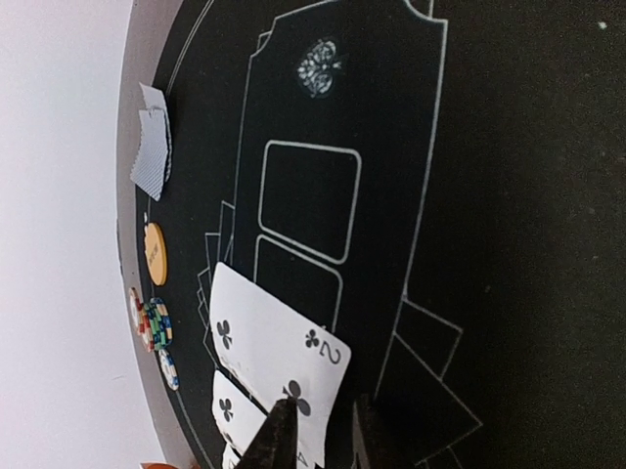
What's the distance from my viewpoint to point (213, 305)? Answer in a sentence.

Looking through the camera, point (213, 305) is about 0.160 metres away.

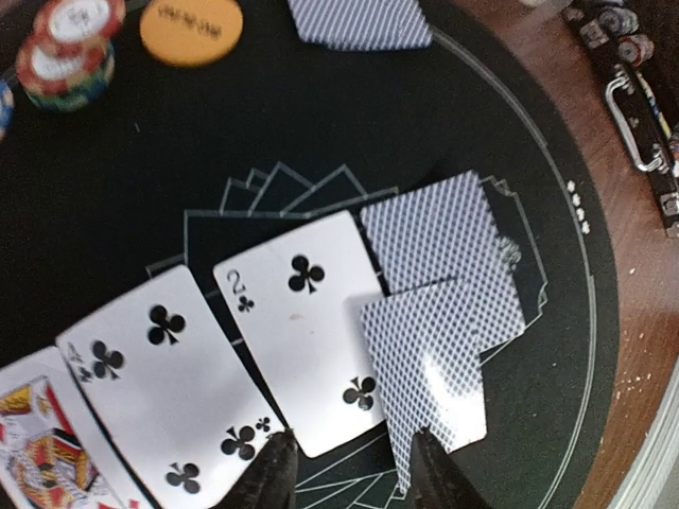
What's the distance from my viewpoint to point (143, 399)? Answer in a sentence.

Looking through the camera, point (143, 399) is about 0.109 metres away.

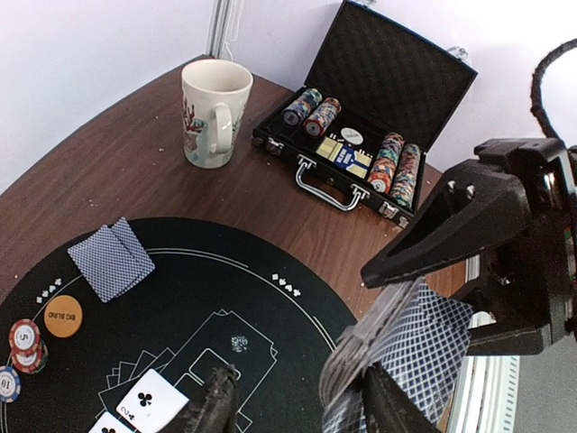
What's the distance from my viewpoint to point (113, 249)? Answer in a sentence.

Looking through the camera, point (113, 249) is about 0.312 metres away.

